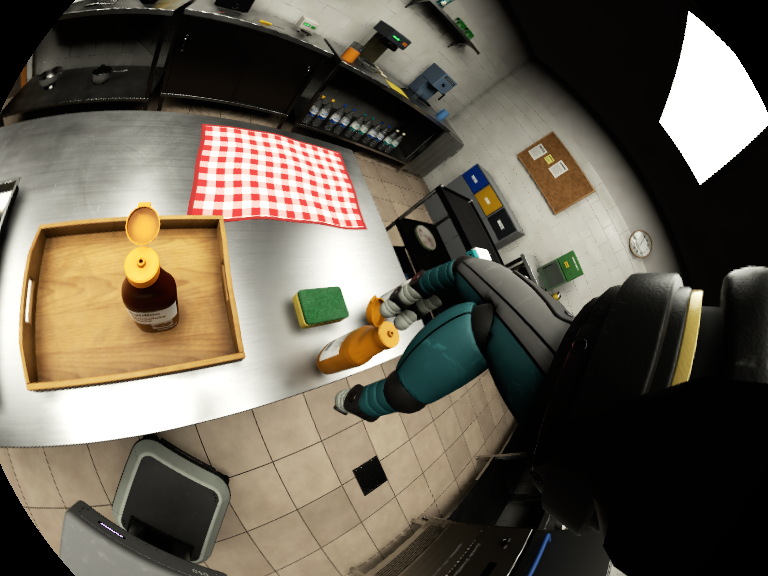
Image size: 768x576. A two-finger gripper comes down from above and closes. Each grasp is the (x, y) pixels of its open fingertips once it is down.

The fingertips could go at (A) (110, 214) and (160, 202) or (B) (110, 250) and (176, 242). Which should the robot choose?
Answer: B

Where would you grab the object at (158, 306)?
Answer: [[116, 268], [169, 250]]

